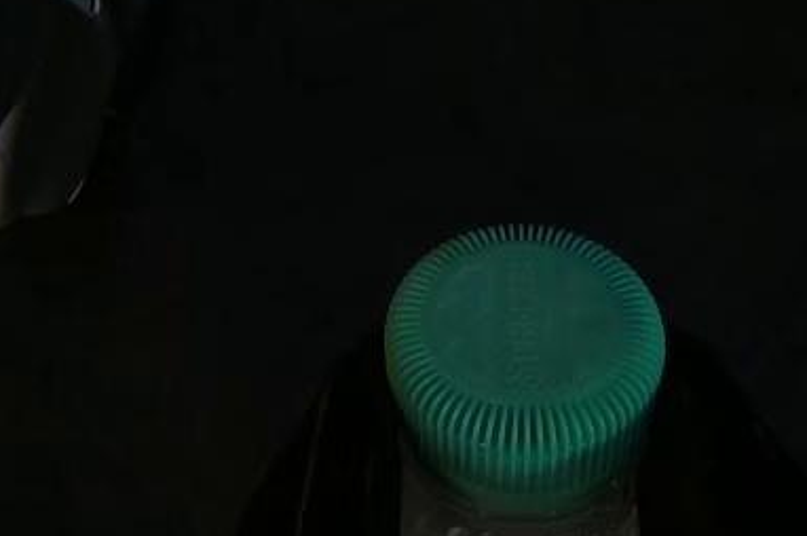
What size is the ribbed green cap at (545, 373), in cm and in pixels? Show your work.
Real span ≈ 2.7 cm
Edge pixels: (387, 373), (662, 373)
Span in the image = 662 - 387 = 275 px
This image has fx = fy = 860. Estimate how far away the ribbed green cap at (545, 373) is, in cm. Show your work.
Distance = focal length × real span / span in the image = 860 × 2.7 / 275 = 8.4 cm
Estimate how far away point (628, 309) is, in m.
0.090
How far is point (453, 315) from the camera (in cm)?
9.0
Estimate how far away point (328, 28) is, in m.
0.547
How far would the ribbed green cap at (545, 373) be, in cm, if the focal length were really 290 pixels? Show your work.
Distance = focal length × real span / span in the image = 290 × 2.7 / 275 = 2.8 cm
